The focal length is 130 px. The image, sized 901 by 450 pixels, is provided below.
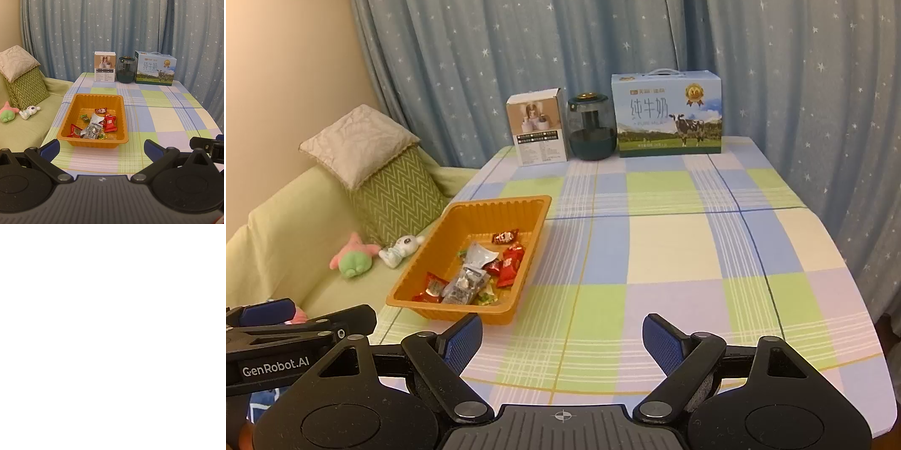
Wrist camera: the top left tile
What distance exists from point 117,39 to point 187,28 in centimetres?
61.0

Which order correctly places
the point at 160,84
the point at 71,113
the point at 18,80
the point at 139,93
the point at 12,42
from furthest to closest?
1. the point at 12,42
2. the point at 18,80
3. the point at 160,84
4. the point at 139,93
5. the point at 71,113

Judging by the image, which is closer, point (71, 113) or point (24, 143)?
point (71, 113)

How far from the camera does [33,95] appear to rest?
1.09 meters

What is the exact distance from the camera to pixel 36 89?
1116 mm

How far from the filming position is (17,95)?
96.4 cm

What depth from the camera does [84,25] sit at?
3.147ft

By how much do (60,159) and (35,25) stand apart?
57.97 inches

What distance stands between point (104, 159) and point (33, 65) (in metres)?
1.21

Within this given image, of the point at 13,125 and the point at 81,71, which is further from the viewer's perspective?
the point at 81,71

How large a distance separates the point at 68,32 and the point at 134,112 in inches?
41.23

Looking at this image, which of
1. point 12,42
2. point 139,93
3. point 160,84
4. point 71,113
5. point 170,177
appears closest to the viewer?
point 170,177

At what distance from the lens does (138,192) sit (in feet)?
0.17

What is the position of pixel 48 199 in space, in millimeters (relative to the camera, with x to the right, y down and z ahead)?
(-26, 38, 41)

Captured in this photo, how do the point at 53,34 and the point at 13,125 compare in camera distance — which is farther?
the point at 53,34

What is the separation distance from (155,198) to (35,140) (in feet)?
3.24

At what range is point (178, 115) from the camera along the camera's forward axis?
580mm

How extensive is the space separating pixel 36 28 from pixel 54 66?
0.53 metres

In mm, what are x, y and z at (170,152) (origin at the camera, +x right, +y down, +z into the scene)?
(44, 31, 87)

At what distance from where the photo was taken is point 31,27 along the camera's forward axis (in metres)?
1.04

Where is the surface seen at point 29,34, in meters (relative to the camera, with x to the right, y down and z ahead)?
(-0.953, -0.914, 1.089)

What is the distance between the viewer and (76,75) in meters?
1.30

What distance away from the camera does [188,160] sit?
0.233 feet
